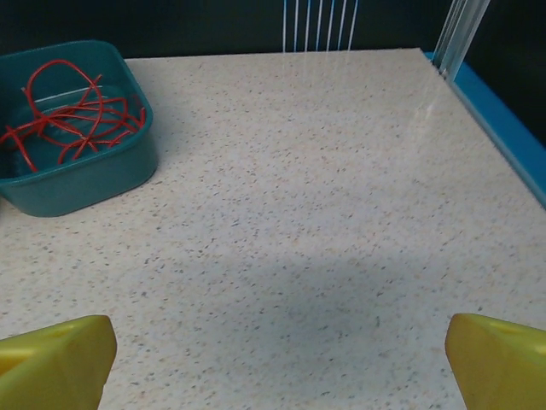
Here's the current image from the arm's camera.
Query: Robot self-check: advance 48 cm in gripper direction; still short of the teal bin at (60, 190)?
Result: no
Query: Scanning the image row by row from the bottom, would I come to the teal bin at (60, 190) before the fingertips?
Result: no
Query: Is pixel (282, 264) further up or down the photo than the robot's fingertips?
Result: up
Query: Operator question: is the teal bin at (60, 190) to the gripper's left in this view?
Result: yes
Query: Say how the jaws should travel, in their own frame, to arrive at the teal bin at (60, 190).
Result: 19.3 cm left; 4.4 cm down; 20.3 cm forward
